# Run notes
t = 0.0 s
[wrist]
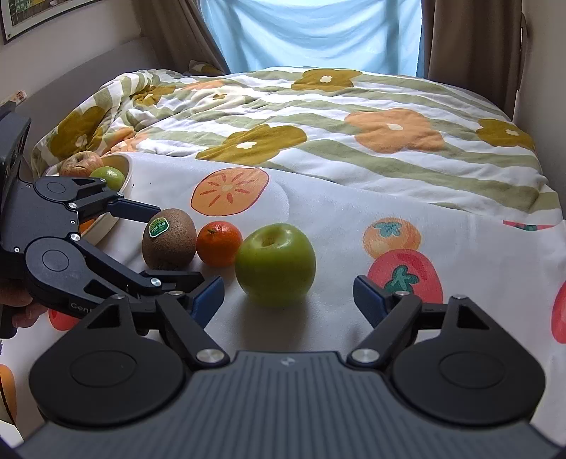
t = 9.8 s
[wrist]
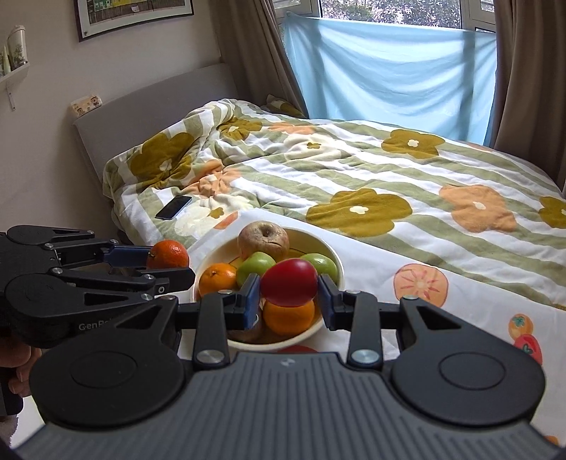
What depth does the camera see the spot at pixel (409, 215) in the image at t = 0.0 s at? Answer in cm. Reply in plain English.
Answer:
About 22 centimeters.
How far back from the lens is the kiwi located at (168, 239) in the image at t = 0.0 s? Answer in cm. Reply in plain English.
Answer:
Maybe 19 centimeters.
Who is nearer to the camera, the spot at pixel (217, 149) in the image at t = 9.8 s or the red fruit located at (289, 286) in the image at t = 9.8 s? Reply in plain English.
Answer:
That's the red fruit located at (289, 286) in the image at t = 9.8 s.
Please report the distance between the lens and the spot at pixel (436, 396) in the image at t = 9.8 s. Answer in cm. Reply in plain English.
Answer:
That's 4 centimeters.
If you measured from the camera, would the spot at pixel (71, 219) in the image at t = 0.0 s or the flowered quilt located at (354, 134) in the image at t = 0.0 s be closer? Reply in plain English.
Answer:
The spot at pixel (71, 219) in the image at t = 0.0 s.
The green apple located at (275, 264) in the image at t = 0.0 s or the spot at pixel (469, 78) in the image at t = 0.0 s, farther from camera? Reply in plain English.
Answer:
Farther: the spot at pixel (469, 78) in the image at t = 0.0 s
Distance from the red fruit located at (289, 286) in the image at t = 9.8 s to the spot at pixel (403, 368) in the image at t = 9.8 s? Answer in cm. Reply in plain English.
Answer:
9 centimeters or so.
